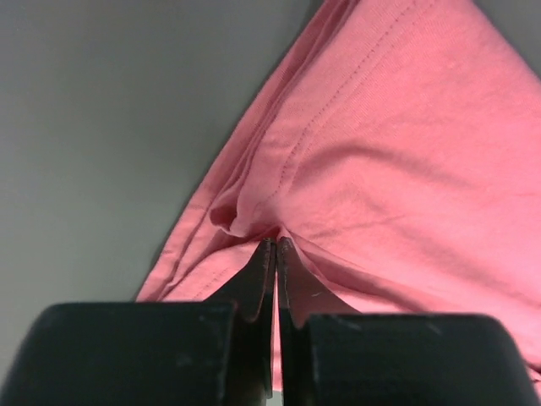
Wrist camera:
**Tell me the along-axis distance from the gripper's tips to the red cloth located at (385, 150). Use cm.**
Approx. 2.9 centimetres.

**How much lateral travel brings the tool tip in line with the red cloth? Use cm.**
Best guess: 4.7 centimetres right.

